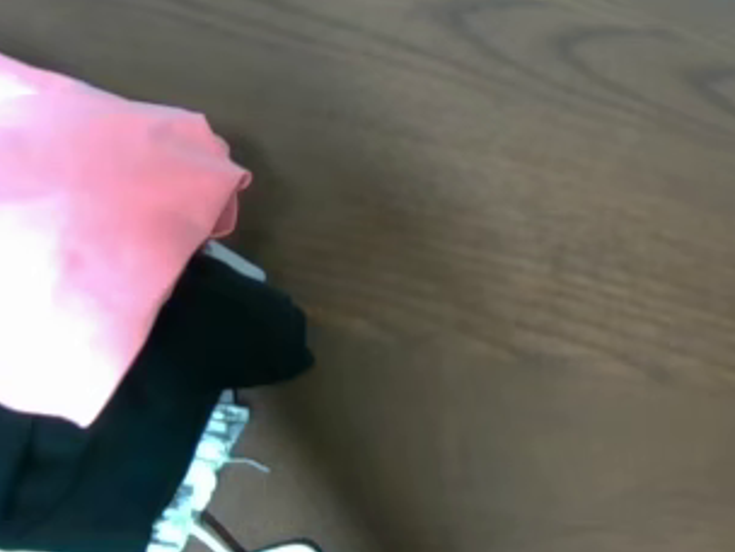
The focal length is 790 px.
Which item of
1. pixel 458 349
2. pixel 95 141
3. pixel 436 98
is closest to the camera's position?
pixel 95 141

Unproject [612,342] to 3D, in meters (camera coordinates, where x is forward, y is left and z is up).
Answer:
(0.485, -0.157, -0.042)

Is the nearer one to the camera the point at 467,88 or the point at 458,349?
the point at 458,349

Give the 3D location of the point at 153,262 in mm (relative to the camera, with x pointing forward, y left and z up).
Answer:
(309, 76, 4)

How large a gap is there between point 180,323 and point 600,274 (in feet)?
0.916

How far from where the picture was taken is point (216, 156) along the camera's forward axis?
34.5 cm

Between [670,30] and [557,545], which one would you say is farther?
[670,30]

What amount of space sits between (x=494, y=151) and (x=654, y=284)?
141 mm

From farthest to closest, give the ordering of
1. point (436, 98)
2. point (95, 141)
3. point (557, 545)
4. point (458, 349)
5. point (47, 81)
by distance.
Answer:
point (436, 98), point (458, 349), point (557, 545), point (47, 81), point (95, 141)

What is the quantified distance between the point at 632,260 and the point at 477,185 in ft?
0.379

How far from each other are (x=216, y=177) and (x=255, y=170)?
17.9cm

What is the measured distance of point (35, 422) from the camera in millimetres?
328

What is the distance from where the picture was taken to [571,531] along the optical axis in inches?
17.10

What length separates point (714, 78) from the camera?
1.914 ft

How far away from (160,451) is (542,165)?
31.2 cm

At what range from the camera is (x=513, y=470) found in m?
0.447

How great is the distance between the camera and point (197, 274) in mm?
357

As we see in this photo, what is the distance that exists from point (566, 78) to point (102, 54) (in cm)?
30.6

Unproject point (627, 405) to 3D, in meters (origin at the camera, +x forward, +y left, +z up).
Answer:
(0.468, -0.162, -0.081)

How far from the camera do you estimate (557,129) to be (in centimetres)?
54.8

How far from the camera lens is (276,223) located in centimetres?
49.8

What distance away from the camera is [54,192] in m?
0.309

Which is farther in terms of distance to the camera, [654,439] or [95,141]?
[654,439]
